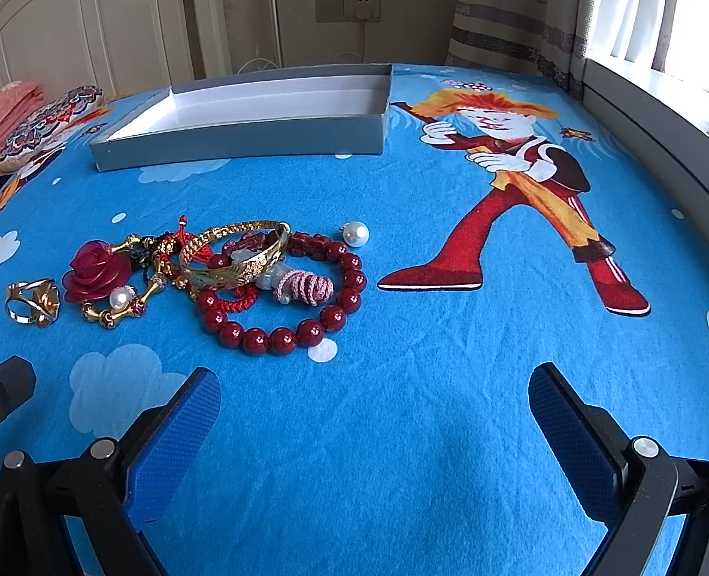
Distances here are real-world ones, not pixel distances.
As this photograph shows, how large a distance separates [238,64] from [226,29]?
0.398ft

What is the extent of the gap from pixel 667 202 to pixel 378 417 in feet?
0.961

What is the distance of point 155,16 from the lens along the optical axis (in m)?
0.748

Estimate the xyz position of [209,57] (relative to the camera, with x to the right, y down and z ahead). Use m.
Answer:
(-0.423, -0.640, 0.839)

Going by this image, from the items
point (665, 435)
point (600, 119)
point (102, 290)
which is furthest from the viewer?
point (600, 119)

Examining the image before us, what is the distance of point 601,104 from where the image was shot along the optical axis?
0.332m

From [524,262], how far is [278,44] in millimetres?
927

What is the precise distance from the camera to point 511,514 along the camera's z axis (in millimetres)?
105

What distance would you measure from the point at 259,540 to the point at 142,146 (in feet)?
1.027

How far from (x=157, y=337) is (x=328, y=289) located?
92 mm

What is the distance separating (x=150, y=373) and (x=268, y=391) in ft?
0.202

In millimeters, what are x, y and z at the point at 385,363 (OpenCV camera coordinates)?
(13, 32, 153)

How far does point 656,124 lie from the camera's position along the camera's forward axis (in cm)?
23.6

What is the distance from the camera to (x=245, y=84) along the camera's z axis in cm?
38.1

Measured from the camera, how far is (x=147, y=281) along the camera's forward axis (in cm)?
19.0

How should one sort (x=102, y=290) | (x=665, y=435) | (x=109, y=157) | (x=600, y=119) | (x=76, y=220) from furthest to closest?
(x=600, y=119) → (x=109, y=157) → (x=76, y=220) → (x=102, y=290) → (x=665, y=435)

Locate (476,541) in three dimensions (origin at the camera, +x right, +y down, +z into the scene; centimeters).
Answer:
(4.0, 8.8, 10.0)

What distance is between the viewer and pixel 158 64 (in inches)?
34.12

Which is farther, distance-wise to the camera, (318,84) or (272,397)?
(318,84)

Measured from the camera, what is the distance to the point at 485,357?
0.150 meters

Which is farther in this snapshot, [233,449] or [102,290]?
[102,290]

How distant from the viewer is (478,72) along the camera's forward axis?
445 mm

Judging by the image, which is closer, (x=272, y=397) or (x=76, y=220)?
(x=272, y=397)
